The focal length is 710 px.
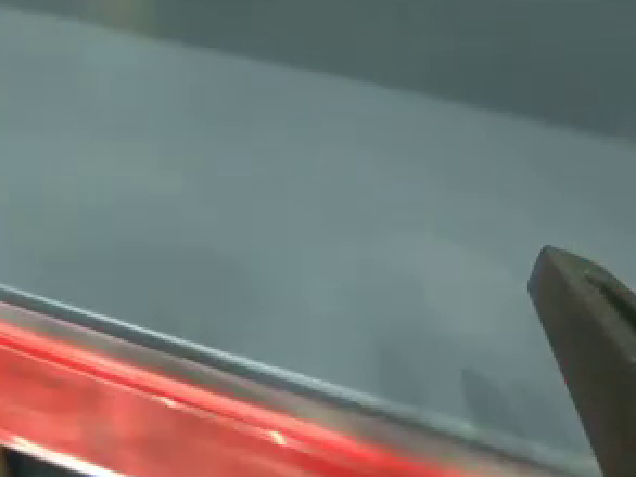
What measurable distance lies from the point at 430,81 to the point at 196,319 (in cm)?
15.9

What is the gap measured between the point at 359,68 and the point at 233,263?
12.1 centimetres

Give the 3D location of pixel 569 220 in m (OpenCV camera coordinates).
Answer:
(0.090, -0.006, 0.274)

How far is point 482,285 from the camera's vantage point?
24.6 centimetres

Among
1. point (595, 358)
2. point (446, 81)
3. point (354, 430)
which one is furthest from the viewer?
point (446, 81)

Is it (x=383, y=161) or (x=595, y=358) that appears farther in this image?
(x=383, y=161)

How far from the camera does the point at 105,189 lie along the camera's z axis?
242 millimetres

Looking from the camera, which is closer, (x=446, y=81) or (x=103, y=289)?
(x=103, y=289)

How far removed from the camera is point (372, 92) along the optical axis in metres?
0.302

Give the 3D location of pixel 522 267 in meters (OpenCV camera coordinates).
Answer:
(0.069, 0.011, 0.254)

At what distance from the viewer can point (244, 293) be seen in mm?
225

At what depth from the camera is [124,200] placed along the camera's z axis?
24.0 cm

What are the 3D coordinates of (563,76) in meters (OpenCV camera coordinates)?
(0.104, -0.069, 0.329)

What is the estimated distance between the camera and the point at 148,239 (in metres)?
0.231

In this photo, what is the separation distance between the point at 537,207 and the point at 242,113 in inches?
4.59

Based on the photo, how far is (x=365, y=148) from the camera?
0.917 feet

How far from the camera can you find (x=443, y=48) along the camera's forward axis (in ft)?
1.078

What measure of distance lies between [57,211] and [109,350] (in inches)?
2.28

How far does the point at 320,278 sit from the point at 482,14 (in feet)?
0.596

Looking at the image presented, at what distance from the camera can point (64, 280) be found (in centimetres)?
21.3

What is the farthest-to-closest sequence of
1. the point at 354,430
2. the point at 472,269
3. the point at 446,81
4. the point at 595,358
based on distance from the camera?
1. the point at 446,81
2. the point at 472,269
3. the point at 354,430
4. the point at 595,358

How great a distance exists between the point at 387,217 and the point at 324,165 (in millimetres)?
32

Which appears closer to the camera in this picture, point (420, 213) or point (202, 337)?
point (202, 337)
